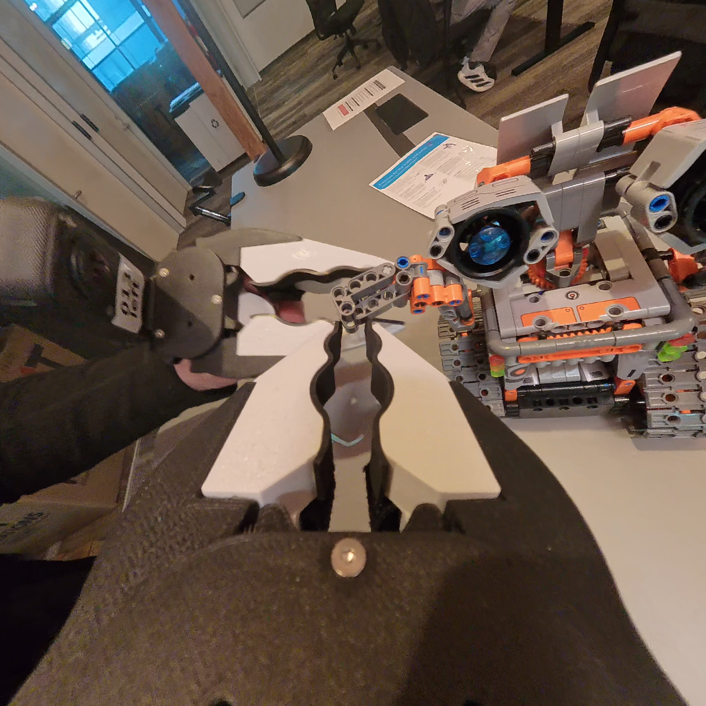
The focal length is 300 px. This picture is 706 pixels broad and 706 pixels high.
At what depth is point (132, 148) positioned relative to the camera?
3.50 m

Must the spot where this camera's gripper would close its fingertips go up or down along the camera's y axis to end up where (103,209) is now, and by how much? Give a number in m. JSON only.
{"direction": "up", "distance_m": 1.258}

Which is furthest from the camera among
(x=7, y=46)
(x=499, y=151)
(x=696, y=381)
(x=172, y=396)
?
(x=7, y=46)

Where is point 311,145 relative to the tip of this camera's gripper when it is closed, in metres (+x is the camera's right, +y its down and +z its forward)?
(-0.149, -0.723, 0.902)

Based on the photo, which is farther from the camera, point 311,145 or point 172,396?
point 311,145

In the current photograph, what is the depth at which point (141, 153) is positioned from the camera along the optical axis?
11.775ft

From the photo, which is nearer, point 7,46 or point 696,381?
point 696,381

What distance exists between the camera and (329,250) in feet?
0.60

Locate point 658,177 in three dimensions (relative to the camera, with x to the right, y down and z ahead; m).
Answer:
(0.107, -0.061, 0.103)

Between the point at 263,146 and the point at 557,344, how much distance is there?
3882mm

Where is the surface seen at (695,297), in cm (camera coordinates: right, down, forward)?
(19.5, -3.2, 16.8)

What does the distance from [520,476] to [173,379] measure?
0.880ft

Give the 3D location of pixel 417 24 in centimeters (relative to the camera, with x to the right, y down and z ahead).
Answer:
(41.6, -211.5, 190.9)

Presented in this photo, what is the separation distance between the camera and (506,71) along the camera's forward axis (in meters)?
2.31

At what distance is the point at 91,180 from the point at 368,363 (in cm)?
365.6

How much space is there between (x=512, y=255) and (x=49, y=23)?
5.94 metres

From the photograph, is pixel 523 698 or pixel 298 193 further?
pixel 298 193

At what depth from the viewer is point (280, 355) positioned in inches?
6.97

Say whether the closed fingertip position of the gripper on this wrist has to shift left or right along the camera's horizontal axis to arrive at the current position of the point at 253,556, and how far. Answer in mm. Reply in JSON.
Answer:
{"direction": "left", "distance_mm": 17}

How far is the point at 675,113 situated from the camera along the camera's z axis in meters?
0.11

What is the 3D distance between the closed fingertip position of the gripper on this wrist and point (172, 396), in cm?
20.3

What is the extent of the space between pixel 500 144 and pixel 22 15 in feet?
16.89

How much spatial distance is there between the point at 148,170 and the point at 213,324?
4.71 metres

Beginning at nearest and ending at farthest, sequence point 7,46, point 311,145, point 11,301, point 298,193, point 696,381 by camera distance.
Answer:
point 11,301 < point 696,381 < point 298,193 < point 311,145 < point 7,46

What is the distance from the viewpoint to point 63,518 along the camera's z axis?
167.1 centimetres

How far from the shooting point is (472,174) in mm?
629

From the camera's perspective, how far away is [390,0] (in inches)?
73.41
